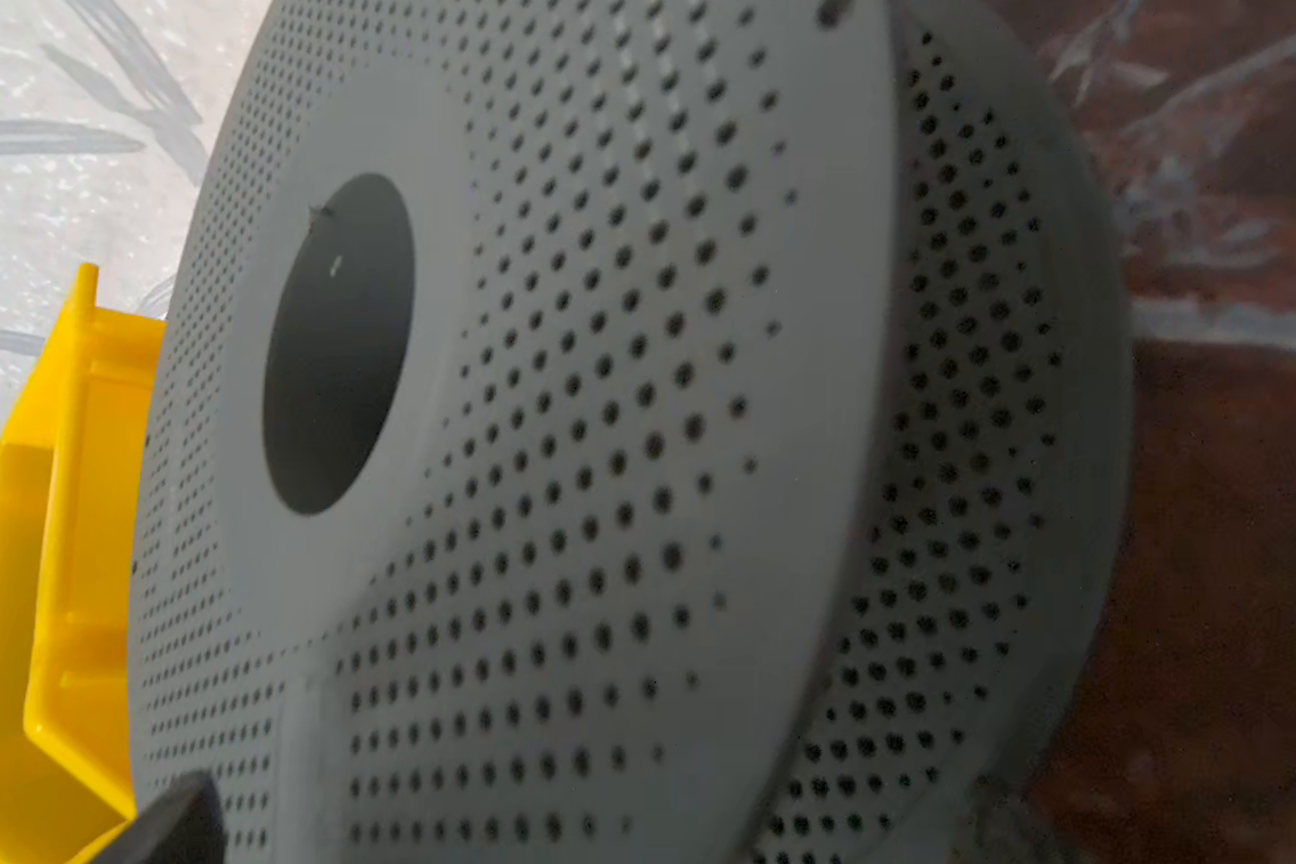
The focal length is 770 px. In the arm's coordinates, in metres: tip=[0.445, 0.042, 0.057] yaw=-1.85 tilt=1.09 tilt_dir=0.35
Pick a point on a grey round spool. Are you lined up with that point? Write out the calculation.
Grey round spool: pixel (998, 499)
Spot straight below the gripper: (570, 810)
Gap right in the picture ≈ 0.037 m
Gap up in the picture ≈ 0.037 m
Picture right, in the arm's axes = (cos(yaw), sin(yaw)) = (cos(-1.85), sin(-1.85)) = (-0.276, -0.961)
Picture up, in the arm's axes = (-sin(yaw), cos(yaw)) = (0.961, -0.276)
Move = gap right × picture right + gap up × picture up = 0.037 × (-0.276, -0.961) + 0.037 × (0.961, -0.276) = (0.025, -0.046) m
New position = tip + move = (0.445, 0.042) + (0.025, -0.046) = (0.470, -0.004) m
Length of the move = √(0.025² + (-0.046)²) = 0.052 m
Lined up (within 0.02 m)? 0.052 ≥ 0.02, so no
